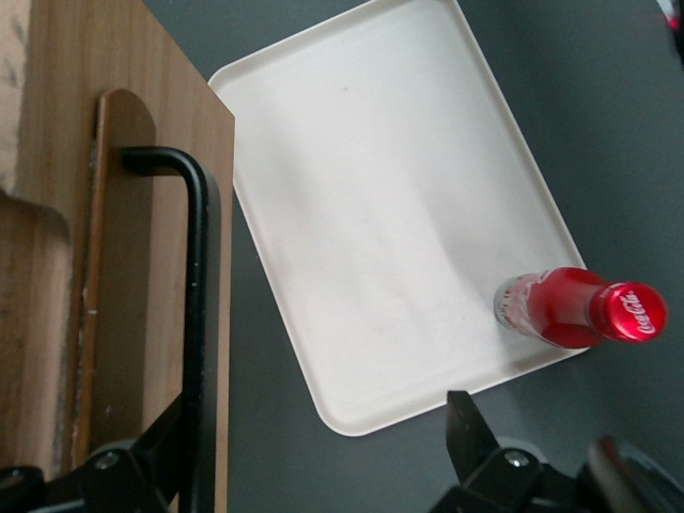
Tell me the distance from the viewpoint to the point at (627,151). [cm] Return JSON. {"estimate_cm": 37.5}
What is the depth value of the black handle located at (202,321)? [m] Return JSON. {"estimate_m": 0.123}
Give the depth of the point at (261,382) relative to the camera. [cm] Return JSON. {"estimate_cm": 39.6}
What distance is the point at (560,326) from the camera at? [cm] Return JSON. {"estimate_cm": 24.5}
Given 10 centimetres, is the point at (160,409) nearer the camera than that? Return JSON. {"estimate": false}
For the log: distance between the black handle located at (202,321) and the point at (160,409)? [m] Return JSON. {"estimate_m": 0.062}
